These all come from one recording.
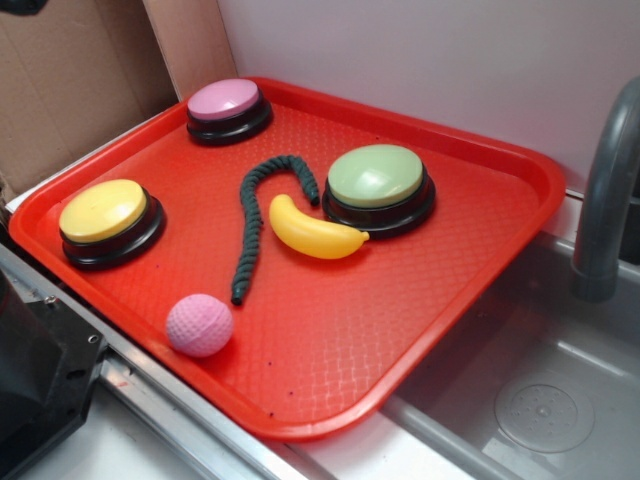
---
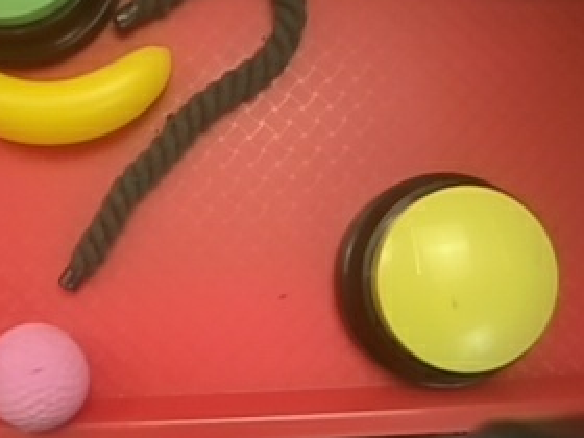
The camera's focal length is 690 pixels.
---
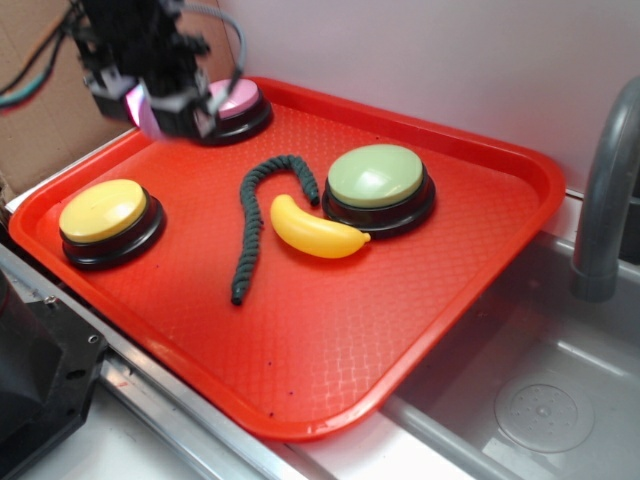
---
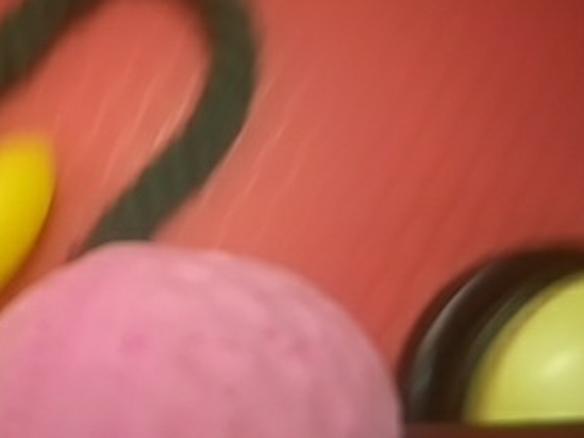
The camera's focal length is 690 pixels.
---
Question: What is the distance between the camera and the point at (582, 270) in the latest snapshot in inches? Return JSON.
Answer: {"result_in": 6.9}

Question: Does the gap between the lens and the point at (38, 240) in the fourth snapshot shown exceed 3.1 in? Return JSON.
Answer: {"result": true}

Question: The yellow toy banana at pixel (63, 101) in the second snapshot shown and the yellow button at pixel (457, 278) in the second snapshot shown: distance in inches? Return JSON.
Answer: {"result_in": 6.9}

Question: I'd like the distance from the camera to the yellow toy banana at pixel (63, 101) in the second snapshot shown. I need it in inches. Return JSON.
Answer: {"result_in": 11.2}

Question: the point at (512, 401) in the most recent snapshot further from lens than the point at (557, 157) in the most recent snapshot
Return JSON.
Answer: {"result": false}

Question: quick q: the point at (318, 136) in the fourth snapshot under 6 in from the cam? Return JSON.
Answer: {"result": false}

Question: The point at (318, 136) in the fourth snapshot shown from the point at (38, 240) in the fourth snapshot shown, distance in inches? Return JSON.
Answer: {"result_in": 3.2}

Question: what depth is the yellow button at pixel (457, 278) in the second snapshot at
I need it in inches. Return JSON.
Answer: {"result_in": 10.7}

